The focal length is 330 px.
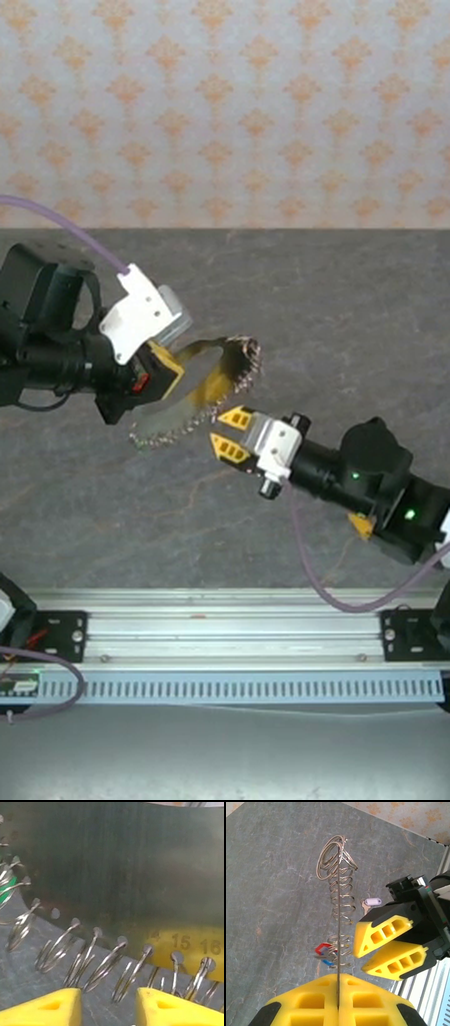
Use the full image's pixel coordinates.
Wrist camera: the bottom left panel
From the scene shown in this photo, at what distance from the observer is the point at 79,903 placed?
0.394ft

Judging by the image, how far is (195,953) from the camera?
4.29 inches

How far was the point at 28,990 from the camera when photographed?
0.42 m

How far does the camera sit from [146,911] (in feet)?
0.36

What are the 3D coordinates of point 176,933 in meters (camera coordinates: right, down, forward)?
(0.021, 0.006, 0.110)

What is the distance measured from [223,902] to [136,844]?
0.03 meters

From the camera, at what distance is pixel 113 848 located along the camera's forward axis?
0.363 ft

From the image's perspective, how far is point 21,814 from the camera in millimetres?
124

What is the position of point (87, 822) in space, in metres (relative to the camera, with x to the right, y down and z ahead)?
(-0.009, -0.032, 0.113)

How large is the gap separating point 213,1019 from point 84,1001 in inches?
15.42

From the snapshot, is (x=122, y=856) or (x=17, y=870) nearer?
(x=122, y=856)

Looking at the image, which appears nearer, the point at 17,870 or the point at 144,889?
the point at 144,889

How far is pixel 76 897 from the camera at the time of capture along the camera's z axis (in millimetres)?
120

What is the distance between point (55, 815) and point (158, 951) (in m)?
0.06

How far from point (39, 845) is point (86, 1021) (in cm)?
34.4

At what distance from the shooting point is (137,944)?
115mm

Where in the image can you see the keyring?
(176,957)
